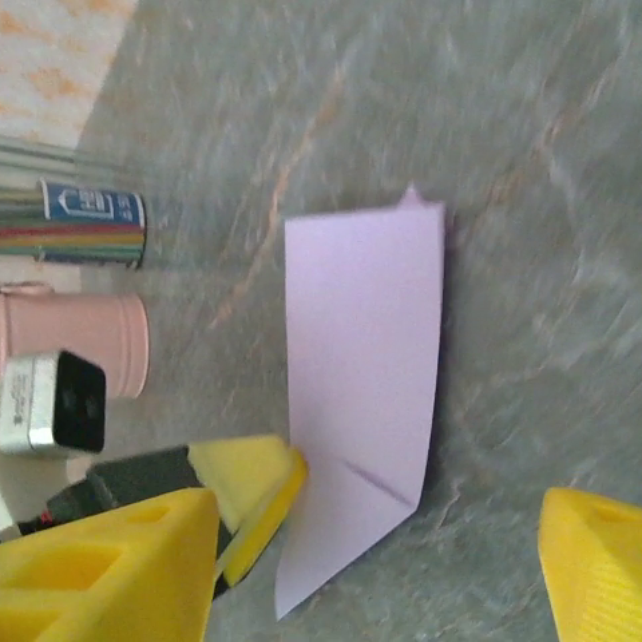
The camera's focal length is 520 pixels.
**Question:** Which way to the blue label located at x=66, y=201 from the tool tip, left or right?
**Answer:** Left.

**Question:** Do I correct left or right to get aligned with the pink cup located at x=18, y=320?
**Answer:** Left.

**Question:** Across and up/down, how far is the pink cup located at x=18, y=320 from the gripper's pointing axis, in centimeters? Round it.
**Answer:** Left 26 centimetres and down 9 centimetres.

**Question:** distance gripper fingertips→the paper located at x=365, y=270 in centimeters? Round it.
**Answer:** 13 centimetres.

